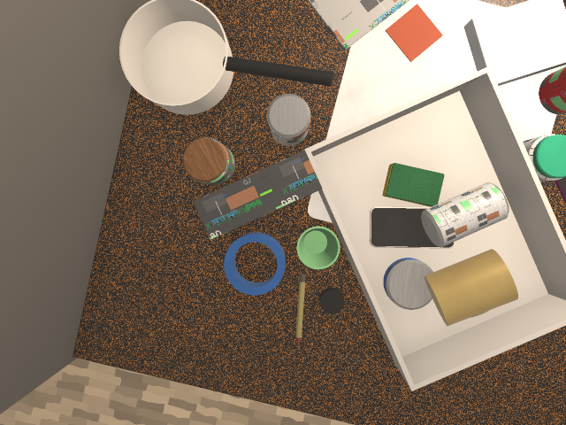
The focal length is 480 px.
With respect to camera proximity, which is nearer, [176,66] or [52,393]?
[176,66]

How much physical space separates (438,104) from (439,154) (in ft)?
0.280

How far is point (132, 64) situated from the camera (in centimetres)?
78.8

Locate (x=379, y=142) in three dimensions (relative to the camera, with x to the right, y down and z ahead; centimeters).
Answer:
(16.8, -12.2, 82.9)

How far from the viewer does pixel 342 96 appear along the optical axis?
2.726ft

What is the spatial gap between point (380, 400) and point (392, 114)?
0.497 metres

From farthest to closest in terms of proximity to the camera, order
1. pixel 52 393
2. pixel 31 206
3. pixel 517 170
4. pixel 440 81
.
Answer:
pixel 52 393, pixel 440 81, pixel 517 170, pixel 31 206

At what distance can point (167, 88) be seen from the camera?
83.4cm

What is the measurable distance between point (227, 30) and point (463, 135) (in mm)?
450

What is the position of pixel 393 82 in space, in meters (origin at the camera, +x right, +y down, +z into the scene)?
(0.191, -0.225, 0.828)

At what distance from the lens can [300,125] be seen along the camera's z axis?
0.713m

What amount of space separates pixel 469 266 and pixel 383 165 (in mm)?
222

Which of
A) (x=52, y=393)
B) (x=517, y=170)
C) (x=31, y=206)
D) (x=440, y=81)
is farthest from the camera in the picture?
(x=52, y=393)

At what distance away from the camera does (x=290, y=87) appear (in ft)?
2.732

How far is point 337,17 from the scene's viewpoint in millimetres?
818

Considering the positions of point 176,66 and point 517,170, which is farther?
point 176,66

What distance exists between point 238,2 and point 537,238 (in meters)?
0.643

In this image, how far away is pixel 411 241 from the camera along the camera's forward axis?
0.824 metres

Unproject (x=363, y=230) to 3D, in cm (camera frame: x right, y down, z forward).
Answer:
(14.2, 3.2, 83.3)

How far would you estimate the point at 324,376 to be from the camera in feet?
2.774

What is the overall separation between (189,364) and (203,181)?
33.6cm

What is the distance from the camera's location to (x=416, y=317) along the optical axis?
0.835 m

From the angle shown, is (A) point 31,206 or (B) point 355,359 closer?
(A) point 31,206
